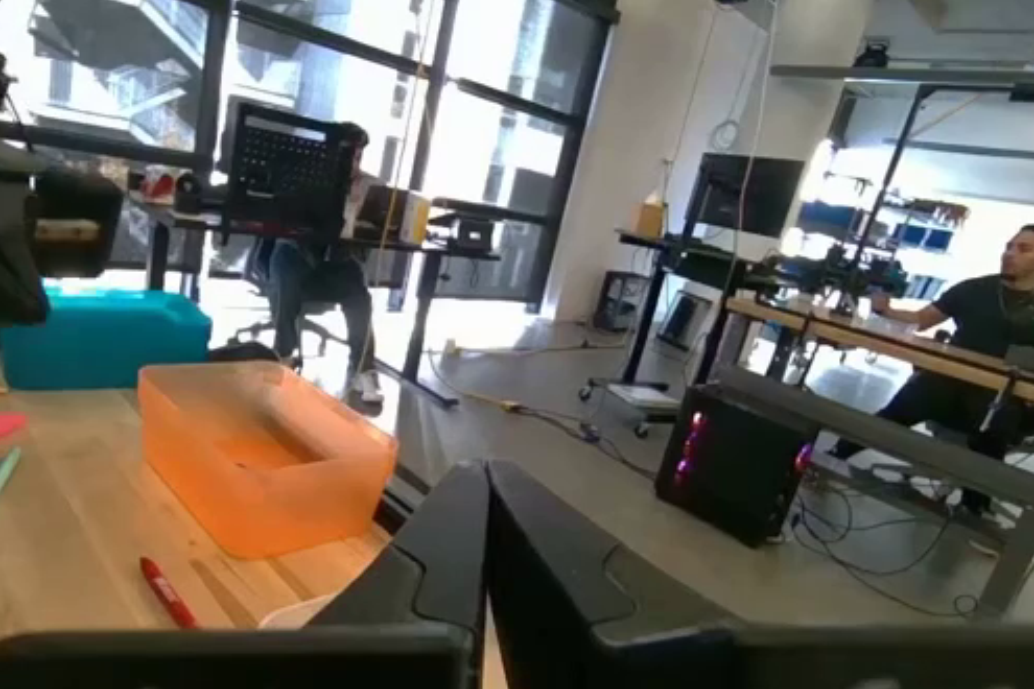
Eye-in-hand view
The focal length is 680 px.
What's the actual width across the computer tower at column 740, row 443? Write numbers in words.
Four hundred ninety-six millimetres.

Looking at this photo, what's the depth of the pink eraser at column 3, row 422? Write numbers in words.
Five hundred twenty-eight millimetres.

From the camera, how far is the teal pen at column 3, row 470? Write numbers in words.
Four hundred fifty-seven millimetres.

